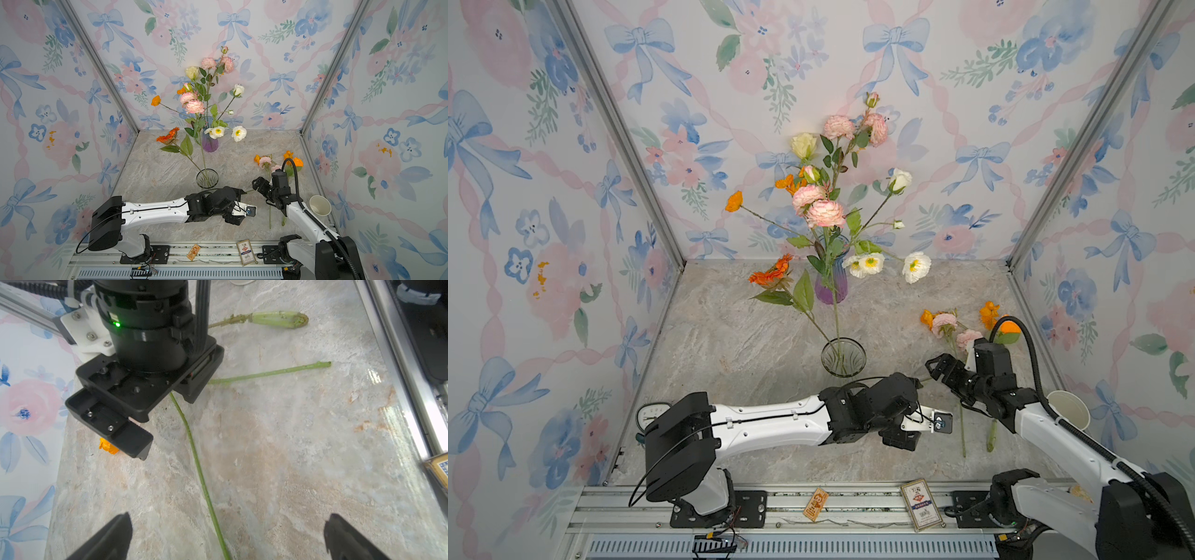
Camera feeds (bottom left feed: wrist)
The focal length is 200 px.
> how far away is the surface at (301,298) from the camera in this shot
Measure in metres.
That's 0.263 m.
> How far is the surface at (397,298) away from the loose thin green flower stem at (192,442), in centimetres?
The distance is about 29.2 cm.
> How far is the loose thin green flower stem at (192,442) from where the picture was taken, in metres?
0.313 m.
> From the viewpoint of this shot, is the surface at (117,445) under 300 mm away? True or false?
True.
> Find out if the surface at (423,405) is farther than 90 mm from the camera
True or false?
True.
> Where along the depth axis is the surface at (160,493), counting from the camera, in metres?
0.331 m from the camera.
